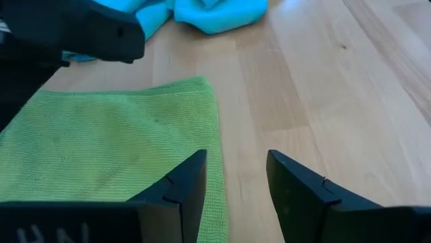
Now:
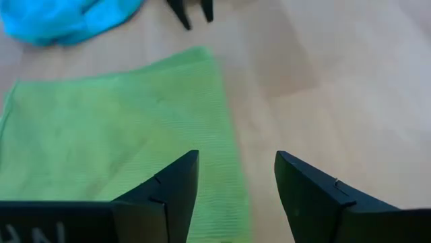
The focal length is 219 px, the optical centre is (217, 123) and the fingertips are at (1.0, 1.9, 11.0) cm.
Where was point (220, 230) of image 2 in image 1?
out of view
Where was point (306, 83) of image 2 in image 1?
[296, 121]
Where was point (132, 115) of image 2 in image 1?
[128, 132]
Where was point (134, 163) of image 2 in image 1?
[122, 178]
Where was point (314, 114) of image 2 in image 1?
[301, 150]
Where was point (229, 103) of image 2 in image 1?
[221, 131]
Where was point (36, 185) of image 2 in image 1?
[23, 190]
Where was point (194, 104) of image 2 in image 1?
[188, 128]
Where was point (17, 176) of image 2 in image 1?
[7, 179]
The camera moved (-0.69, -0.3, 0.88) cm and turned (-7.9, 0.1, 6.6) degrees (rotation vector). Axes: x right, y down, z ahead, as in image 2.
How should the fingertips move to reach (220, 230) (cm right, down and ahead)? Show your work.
In image 1: out of view, so can't triangulate
Depth by eye ~ 14.5 cm
Right of the camera = (x - centre x) * depth / focal length = (220 - 217) * 14.5 / 219 = 0.2 cm
Down from the camera = (y - centre y) * depth / focal length = (230 - 123) * 14.5 / 219 = 7.1 cm
Offset = (right, down, depth) - fingertips = (0.2, 7.1, 14.5) - (1.0, 1.9, 11.0) = (-0.8, 5.2, 3.5) cm
If I closed now, would that point be between the fingertips? no
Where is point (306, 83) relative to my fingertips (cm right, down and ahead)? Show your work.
In image 1: (296, 121)
Lens distortion: small
Without the rotation = (296, 121) rotated by (7.9, -0.1, -6.6) degrees = (294, 81)
Parallax in x = 294 - 306 = -12 px
Pixels from centre = 294 - 217 = 77 px
Depth = (focal length * move right - pixels from centre * move ahead) / parallax = (219 * (-0.69) - 77 * 0.88) / (-12) = (-151.11 - 67.76) / (-12) = -218.87 / (-12) = 18.2 cm
Right of the camera = (x - centre x) * depth / focal length = (306 - 217) * 18.2 / 219 = 7.4 cm
Down from the camera = (y - centre y) * depth / focal length = (83 - 123) * 18.2 / 219 = -3.3 cm
Offset = (right, down, depth) - fingertips = (7.4, -3.3, 18.2) - (1.0, 1.9, 11.0) = (6.4, -5.2, 7.2) cm
If I closed now, would that point be between the fingertips? no
